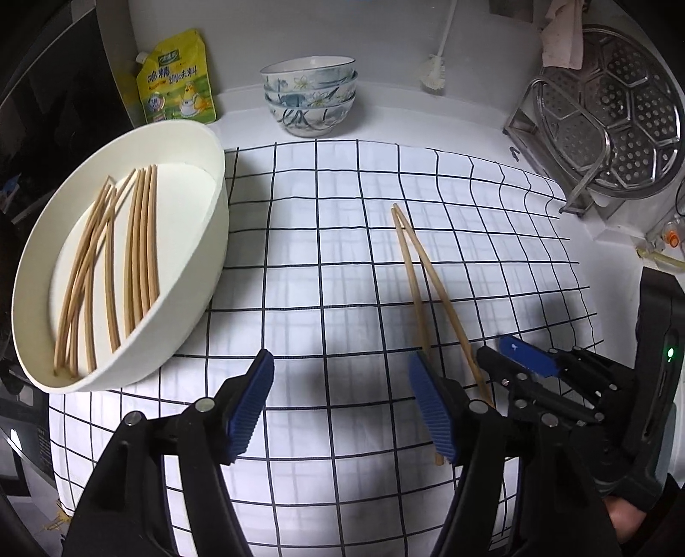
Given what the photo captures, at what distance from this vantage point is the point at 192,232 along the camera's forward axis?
207 mm

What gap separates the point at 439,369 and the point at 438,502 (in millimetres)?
117

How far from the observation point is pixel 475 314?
0.221 metres

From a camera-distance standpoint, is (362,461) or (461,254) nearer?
(362,461)

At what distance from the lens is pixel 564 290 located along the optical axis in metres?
0.240

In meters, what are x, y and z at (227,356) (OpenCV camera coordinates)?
(-0.090, 0.054, 0.188)

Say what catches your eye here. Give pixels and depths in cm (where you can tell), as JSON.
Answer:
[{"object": "checked cloth", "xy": [343, 256], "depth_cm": 23.3}, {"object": "white tub", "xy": [201, 274], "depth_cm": 15.7}, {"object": "yellow pouch", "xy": [178, 79]}]

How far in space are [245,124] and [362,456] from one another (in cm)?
44.1

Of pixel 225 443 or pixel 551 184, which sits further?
pixel 551 184

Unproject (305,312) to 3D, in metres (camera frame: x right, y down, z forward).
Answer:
(-0.029, 0.020, 0.209)

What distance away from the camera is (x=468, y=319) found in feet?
0.715

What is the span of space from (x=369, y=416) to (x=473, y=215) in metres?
0.244

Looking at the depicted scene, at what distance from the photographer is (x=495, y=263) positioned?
9.70 inches

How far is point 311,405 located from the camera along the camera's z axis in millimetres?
179

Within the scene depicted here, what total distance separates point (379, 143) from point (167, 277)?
0.261m

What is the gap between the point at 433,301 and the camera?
22.2cm

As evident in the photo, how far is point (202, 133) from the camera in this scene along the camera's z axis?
194mm

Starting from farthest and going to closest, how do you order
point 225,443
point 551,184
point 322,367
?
1. point 551,184
2. point 322,367
3. point 225,443
